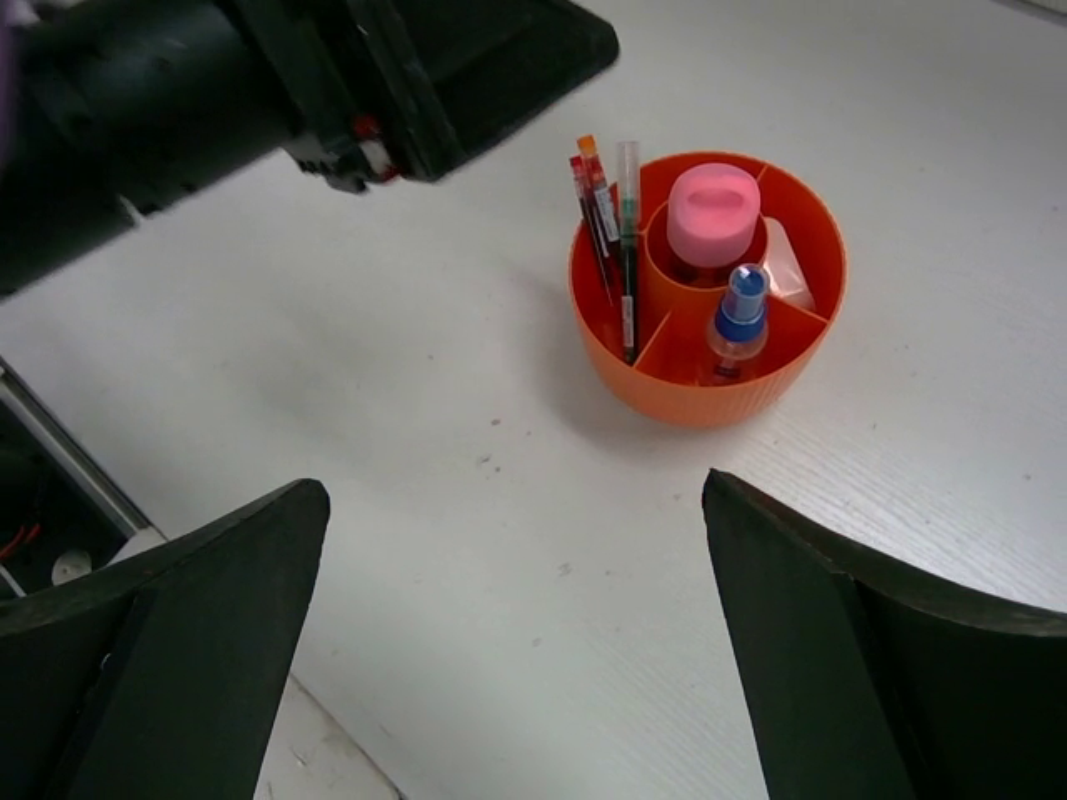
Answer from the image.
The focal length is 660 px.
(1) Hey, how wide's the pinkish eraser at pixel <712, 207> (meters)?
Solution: approximately 0.040 m
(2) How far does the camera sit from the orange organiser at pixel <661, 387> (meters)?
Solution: approximately 0.345 m
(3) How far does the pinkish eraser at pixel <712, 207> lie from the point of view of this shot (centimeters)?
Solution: approximately 29.8 cm
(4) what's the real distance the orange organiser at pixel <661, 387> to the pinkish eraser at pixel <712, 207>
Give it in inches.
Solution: approximately 3.7 in
